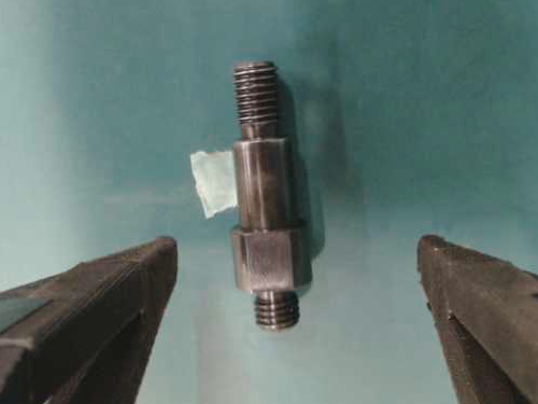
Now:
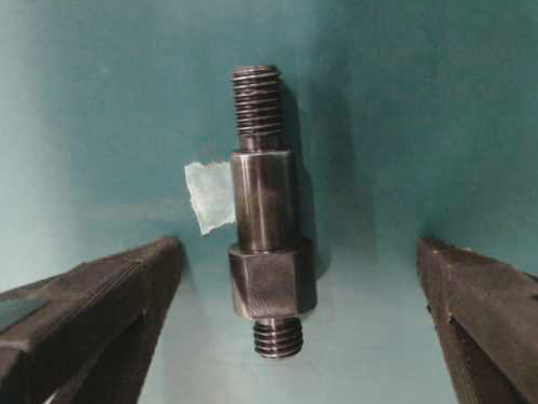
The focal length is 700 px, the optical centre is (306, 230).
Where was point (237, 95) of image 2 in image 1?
[238, 88]
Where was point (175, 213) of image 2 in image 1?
[182, 199]
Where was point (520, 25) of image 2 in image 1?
[494, 24]
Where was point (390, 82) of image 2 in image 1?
[377, 77]
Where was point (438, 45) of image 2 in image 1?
[420, 43]
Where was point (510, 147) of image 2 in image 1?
[487, 135]
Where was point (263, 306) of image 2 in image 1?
[262, 280]
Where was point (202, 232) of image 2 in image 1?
[207, 215]
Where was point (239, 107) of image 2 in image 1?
[240, 99]
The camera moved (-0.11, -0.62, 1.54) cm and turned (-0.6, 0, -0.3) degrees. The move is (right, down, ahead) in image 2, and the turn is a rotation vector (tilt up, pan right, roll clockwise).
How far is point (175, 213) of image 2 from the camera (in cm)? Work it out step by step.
In image 1: (182, 199)
Lens distortion: small
Corrected for the turn = (182, 199) rotated by (0.6, 0, 0.3) degrees = (182, 191)
Shift in y = 191 - 213 = -22 px
Pixels from centre = 191 - 230 = -39 px
Depth = (focal length * move down - pixels from centre * move ahead) / shift = (700 * (-0.62) - (-39) * 1.54) / (-22) = (-434 - (-60.06)) / (-22) = -373.94 / (-22) = 17.0 cm
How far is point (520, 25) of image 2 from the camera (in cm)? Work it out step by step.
In image 1: (494, 24)
Lens distortion: small
Corrected for the turn = (494, 24) rotated by (0.6, 0, 0.3) degrees = (496, 17)
Shift in x = 496 - 520 = -24 px
Pixels from centre = 496 - 306 = 190 px
Depth = (focal length * move right - pixels from centre * move ahead) / shift = (700 * (-0.11) - 190 * 1.54) / (-24) = (-77 - 292.6) / (-24) = -369.6 / (-24) = 15.4 cm
